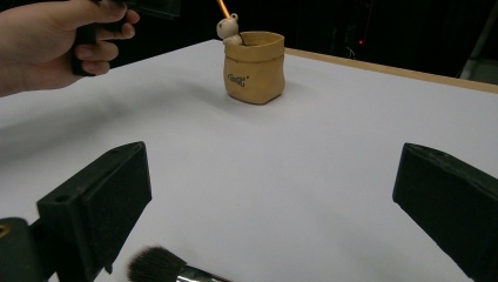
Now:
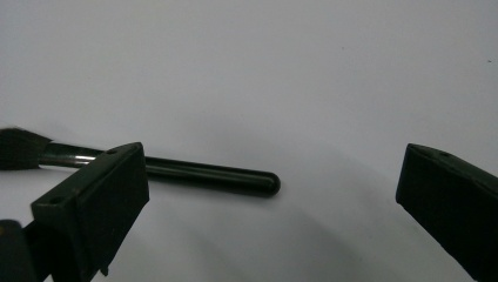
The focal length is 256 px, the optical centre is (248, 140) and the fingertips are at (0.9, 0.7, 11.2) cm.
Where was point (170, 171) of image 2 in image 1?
out of view
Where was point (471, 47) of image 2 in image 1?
out of view
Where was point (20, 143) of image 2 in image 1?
[164, 264]
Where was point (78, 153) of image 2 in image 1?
[210, 279]
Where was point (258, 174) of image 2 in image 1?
out of view
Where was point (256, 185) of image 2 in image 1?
out of view
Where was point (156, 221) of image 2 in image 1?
out of view
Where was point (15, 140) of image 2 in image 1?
[161, 260]
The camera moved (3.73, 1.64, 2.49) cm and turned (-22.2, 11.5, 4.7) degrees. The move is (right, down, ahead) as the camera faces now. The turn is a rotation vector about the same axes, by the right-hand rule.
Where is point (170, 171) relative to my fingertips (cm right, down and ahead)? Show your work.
Match in image 1: out of view, so can't triangulate
Depth by eye: about 12.3 cm
Right of the camera = (x - centre x) * depth / focal length = (170 - 248) * 12.3 / 256 = -3.7 cm
Down from the camera = (y - centre y) * depth / focal length = (171 - 140) * 12.3 / 256 = 1.5 cm
From the fingertips = (right, down, depth) - fingertips = (-3.7, 1.5, 12.3) - (0.9, 0.7, 11.2) = (-4.6, 0.8, 1.1) cm
Is that point where the fingertips would close? maybe
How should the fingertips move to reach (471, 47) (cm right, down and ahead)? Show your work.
Match in image 1: out of view, so can't triangulate
Depth by eye: about 19.8 cm
Right of the camera: about 17.4 cm
Down from the camera: about -7.3 cm
From the fingertips = (right, down, depth) - fingertips = (17.4, -7.3, 19.8) - (0.9, 0.7, 11.2) = (16.5, -8.0, 8.6) cm
Is that point where the fingertips would close? no
